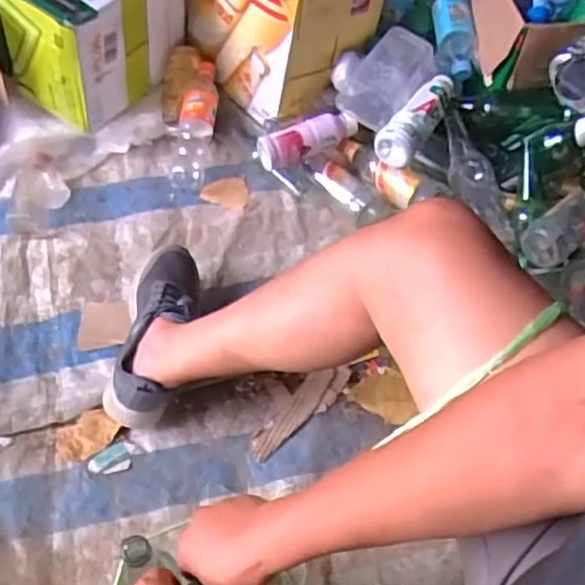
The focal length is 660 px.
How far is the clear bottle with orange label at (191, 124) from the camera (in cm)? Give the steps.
Endpoints: (203, 60), (179, 204)
Physical size ≈ 26.1 cm
Apparent size = √((203 − 179)² + (204 − 60)²) = 146 px
Depth = focal length × physical size / apparent size = 660 × 26.1 / 146 = 118.0 cm
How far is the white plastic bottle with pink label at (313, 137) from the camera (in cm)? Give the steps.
Endpoints: (258, 158), (356, 121)
Physical size ≈ 17.5 cm
Apparent size = √((356 − 258)² + (158 − 121)²) = 105 px
Depth = focal length × physical size / apparent size = 660 × 17.5 / 105 = 110.0 cm
